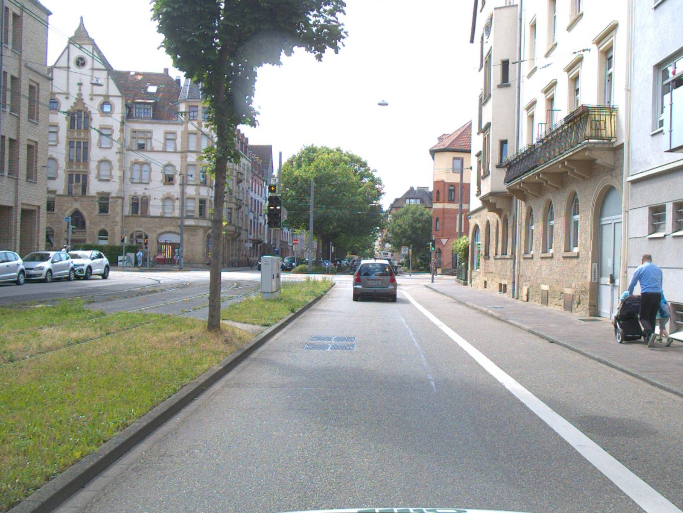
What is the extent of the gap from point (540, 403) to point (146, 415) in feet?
13.8

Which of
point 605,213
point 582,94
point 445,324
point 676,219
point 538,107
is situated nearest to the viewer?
point 676,219

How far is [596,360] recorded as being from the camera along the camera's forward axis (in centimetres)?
1167

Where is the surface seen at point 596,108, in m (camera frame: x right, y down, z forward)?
(7.42, -4.09, 19.72)

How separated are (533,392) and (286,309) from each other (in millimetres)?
11592

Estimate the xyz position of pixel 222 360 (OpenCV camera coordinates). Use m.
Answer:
(-1.69, 1.40, 9.90)

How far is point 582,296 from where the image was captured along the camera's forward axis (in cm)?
2074

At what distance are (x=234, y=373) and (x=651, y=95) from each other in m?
11.9

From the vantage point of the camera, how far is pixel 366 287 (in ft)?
87.3

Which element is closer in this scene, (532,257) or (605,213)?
(605,213)

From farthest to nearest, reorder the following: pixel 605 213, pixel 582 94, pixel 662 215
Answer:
1. pixel 582 94
2. pixel 605 213
3. pixel 662 215

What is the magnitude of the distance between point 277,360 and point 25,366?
137 inches

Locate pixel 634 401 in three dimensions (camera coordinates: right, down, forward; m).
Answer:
(3.42, 1.62, 7.90)

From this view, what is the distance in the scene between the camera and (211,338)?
11656mm

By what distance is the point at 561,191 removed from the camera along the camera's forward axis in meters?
23.2

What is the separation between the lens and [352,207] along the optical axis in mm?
78227

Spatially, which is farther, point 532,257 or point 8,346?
point 532,257

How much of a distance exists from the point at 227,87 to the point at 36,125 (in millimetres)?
31945

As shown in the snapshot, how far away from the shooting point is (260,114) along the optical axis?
524 inches

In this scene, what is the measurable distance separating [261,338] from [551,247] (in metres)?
16.0

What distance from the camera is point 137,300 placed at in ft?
75.7

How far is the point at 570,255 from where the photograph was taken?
21.9m
